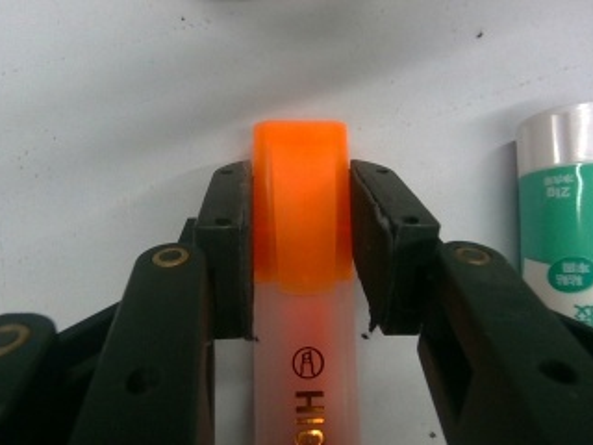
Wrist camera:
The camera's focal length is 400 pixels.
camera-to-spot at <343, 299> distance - 3.7 in.
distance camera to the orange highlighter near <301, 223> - 3.6 in.
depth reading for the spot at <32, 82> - 4.1 in.
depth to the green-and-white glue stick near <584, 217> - 3.7 in.
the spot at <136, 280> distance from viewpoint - 2.5 in.
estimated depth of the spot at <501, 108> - 4.7 in.
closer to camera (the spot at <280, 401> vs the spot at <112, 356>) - The spot at <112, 356>.
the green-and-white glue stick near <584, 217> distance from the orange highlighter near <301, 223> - 2.5 in.
